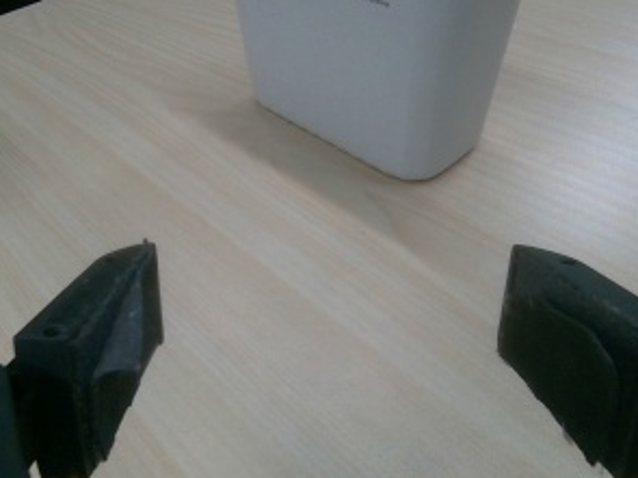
the tub at (381, 61) distance from lens = 20.9 centimeters.
depth of the point at (299, 273) = 21.8 centimeters.
the point at (52, 18) vs the point at (498, 5) farther = The point at (52, 18).
the tub at (381, 61)–the point at (68, 145) distance = 20.4 centimeters.
dist the point at (355, 27) to the point at (444, 347) = 14.1 centimeters.
distant one of the point at (355, 27), the point at (68, 145) = The point at (68, 145).
the point at (321, 191) z-depth = 25.3 centimeters.
